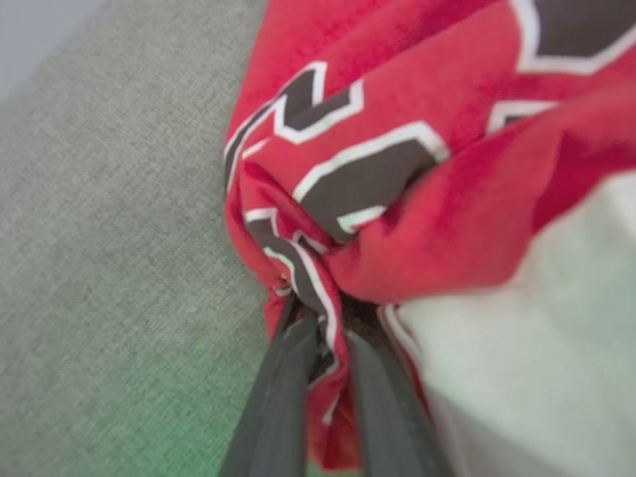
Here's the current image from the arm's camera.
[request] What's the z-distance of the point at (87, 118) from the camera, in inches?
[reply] ~5.5 inches.
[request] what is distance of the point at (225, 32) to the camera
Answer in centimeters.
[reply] ~13.8 centimeters.
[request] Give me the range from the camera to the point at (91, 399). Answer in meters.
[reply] ~0.108 meters.
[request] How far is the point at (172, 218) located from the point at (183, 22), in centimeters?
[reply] ~9.4 centimeters.
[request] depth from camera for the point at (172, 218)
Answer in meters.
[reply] ~0.119 meters.
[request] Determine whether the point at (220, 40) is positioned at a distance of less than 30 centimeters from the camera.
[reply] Yes.
